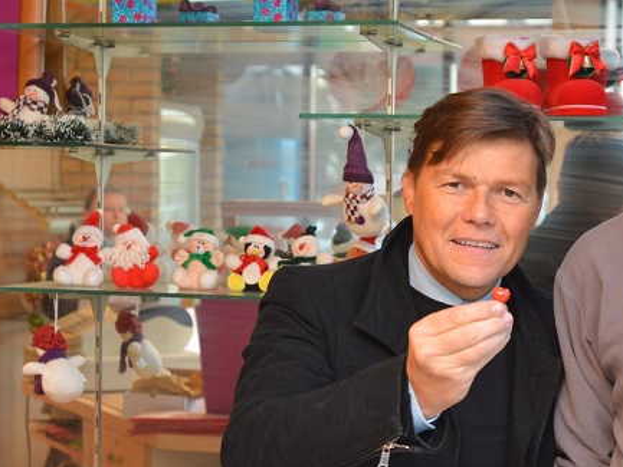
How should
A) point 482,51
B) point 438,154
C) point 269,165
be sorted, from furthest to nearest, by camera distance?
point 269,165
point 482,51
point 438,154

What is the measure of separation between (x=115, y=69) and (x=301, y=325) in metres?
2.04

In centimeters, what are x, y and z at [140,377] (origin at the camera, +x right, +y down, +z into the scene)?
(-51, 43, 368)

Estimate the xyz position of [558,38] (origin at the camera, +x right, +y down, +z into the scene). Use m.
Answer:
(0.61, -0.48, 2.92)

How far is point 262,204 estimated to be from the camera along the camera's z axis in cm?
361

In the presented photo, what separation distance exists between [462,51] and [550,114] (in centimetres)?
54

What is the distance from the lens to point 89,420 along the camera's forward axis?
12.3ft

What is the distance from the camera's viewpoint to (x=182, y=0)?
11.9 ft

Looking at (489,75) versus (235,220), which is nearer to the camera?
(489,75)

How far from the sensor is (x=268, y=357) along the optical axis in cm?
183

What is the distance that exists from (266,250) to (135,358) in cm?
68

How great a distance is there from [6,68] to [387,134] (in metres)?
1.30

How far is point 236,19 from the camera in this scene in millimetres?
3486

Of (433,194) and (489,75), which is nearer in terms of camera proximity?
(433,194)

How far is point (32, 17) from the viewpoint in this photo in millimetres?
3802

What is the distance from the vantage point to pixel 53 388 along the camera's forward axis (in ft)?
11.4

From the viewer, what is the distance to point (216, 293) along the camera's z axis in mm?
3229

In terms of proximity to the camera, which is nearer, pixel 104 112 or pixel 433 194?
pixel 433 194

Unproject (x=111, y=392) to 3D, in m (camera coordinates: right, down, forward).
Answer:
(-0.60, 0.48, 3.70)

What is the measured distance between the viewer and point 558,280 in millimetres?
1899

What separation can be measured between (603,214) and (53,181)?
5.58ft

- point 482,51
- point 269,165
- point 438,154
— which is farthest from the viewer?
point 269,165

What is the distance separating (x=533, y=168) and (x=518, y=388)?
34 cm
